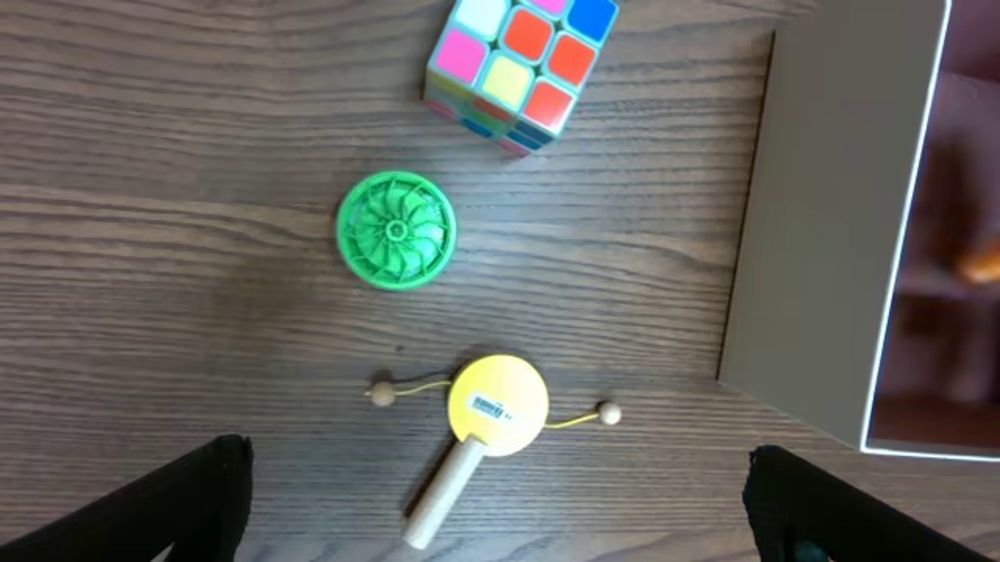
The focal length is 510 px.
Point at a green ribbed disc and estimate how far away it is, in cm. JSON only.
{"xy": [397, 230], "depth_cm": 21.6}
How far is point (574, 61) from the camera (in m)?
0.190
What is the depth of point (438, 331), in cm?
24.8
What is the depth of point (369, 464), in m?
0.249
